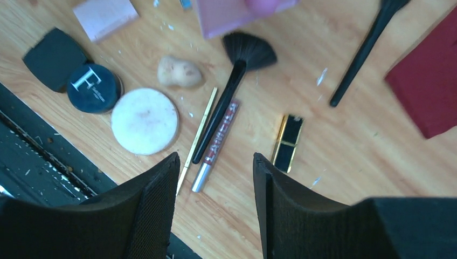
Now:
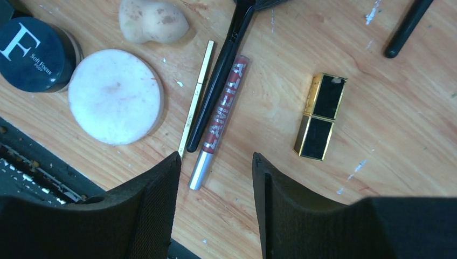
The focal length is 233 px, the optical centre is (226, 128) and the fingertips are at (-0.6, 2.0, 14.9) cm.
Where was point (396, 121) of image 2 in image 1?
[340, 150]
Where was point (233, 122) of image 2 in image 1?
[227, 144]
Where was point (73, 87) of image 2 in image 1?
[115, 111]
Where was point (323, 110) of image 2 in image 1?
[288, 138]
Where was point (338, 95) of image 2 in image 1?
[298, 128]
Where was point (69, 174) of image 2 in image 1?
[94, 179]
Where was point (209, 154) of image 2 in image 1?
[208, 165]
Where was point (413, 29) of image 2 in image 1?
[346, 89]
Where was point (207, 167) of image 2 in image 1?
[206, 176]
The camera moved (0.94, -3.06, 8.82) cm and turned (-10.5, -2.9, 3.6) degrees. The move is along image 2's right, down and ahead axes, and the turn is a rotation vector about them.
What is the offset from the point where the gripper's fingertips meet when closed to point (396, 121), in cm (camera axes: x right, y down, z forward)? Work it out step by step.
Match in image 1: (340, 150)
Lens distortion: small
With the camera's turn undone = (340, 150) rotated by (10.5, 2.9, -3.6) degrees = (355, 99)
Shift in x = 355 - 396 = -41 px
Pixels from centre = 355 - 226 = 129 px
Depth = (focal length × move right - pixels from centre × move ahead) / shift = (233 × 0.94 - 129 × 8.82) / (-41) = (219.02 - 1137.78) / (-41) = -918.76 / (-41) = 22.4 cm
Right of the camera ≈ 16.6 cm
Down from the camera ≈ -0.7 cm
Offset = (right, down, depth) - fingertips = (16.6, -0.7, 22.4) - (-0.6, 2.0, 14.9) = (17.2, -2.7, 7.5) cm
Would closing now pinch that exact spot? no
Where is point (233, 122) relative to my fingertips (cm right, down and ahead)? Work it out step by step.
Match in image 1: (227, 144)
Lens distortion: small
With the camera's turn undone = (227, 144) rotated by (10.5, 2.9, -3.6) degrees = (239, 101)
Shift in y = 101 - 122 = -21 px
Pixels from centre = 101 - 128 = -27 px
Depth = (focal length × move down - pixels from centre × move ahead) / shift = (233 × (-3.06) - (-27) × 8.82) / (-21) = (-712.98 - (-238.14)) / (-21) = -474.84 / (-21) = 22.6 cm
Right of the camera = (x - centre x) × depth / focal length = (233 - 226) × 22.6 / 233 = 0.7 cm
Down from the camera = (y - centre y) × depth / focal length = (122 - 128) × 22.6 / 233 = -0.6 cm
Offset = (right, down, depth) - fingertips = (0.7, -0.6, 22.6) - (-0.6, 2.0, 14.9) = (1.3, -2.6, 7.7) cm
Would closing now pinch that exact spot? no
